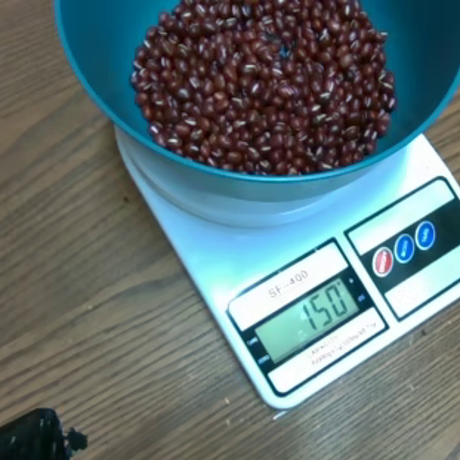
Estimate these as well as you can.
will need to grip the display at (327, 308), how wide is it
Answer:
2 cm
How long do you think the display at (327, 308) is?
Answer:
5 cm
